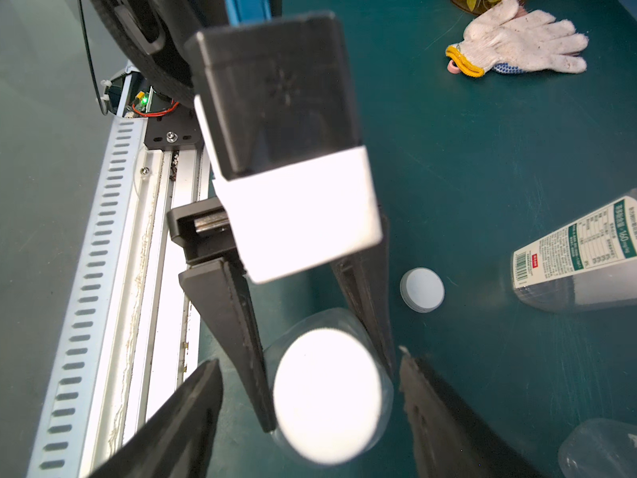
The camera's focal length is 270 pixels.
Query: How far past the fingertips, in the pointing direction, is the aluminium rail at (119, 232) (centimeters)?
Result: It's 19.7 centimeters.
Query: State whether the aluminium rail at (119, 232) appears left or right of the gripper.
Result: The aluminium rail at (119, 232)? left.
